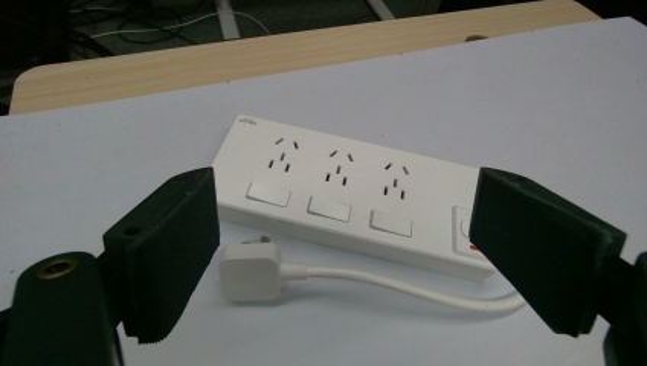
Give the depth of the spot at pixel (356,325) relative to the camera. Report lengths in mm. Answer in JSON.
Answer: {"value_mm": 215}
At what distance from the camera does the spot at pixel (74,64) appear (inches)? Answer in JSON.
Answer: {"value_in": 14.3}
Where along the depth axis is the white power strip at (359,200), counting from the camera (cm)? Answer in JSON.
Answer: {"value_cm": 24.0}
